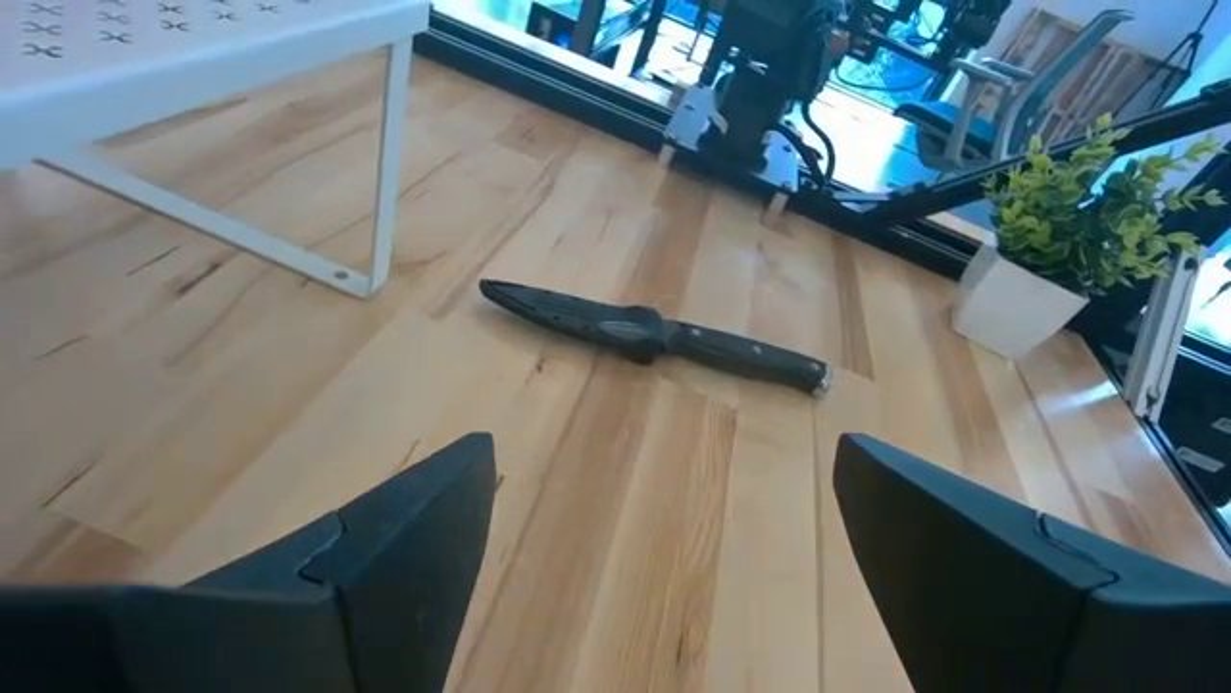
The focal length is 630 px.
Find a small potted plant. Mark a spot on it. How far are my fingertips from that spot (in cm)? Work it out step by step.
Where the fingertips would meet: pixel (677, 461), depth ≈ 11.0 cm
Small potted plant: pixel (1083, 243), depth ≈ 41.0 cm
Forward = object depth − fingertip depth = 41.0 − 11.0 = 30.0 cm
Right of the fingertips ≈ 29.9 cm
Down from the fingertips ≈ -9.2 cm
Distance = √(forward² + right² + down²) = √(30.0² + 29.9² + (-9.2)²) = 43.3 cm
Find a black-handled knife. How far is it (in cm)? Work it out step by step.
Position in the image: (626, 328)
Edge pixels: (479, 284), (825, 390)
Size in pixels = √((825 − 479)² + (390 − 284)²) = 362 px
Actual size ≈ 19.9 cm
Distance = focal length × actual size ÷ size in pixels = 630 × 19.9 ÷ 362 = 34.6 cm
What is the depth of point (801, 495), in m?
0.295
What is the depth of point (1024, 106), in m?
2.660
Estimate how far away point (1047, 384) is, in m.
0.466
